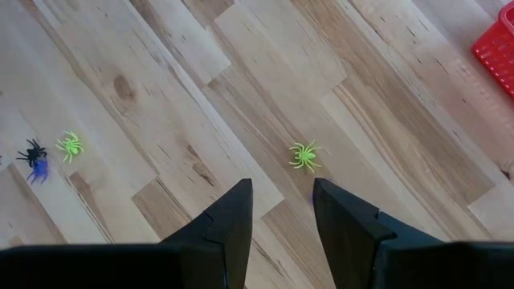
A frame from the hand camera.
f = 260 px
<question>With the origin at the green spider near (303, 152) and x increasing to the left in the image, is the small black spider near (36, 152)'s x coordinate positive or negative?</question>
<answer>positive</answer>
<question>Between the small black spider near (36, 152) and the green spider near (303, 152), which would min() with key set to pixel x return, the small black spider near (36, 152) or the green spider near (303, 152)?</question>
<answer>the small black spider</answer>
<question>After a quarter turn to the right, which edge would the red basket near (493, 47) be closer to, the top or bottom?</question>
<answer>bottom</answer>
